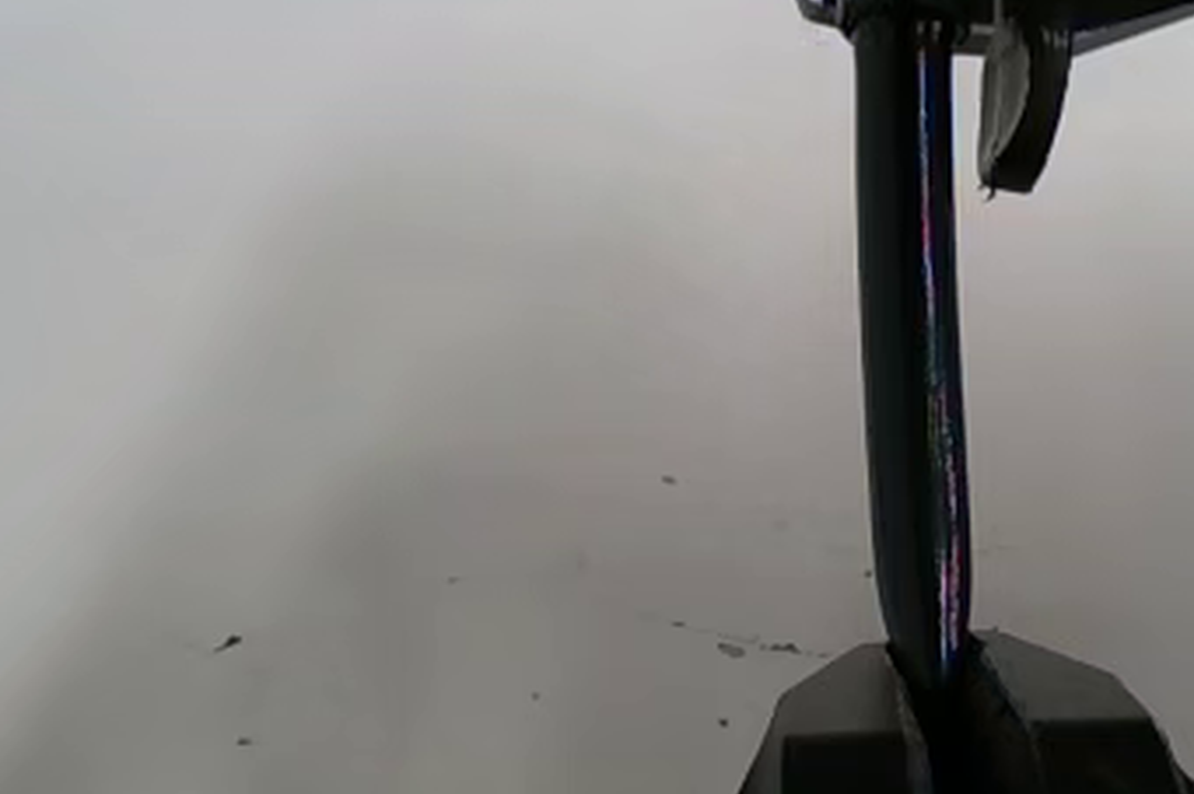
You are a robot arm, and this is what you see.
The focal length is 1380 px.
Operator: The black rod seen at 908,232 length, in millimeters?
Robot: about 47 mm
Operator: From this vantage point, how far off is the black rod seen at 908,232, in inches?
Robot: about 3.7 in
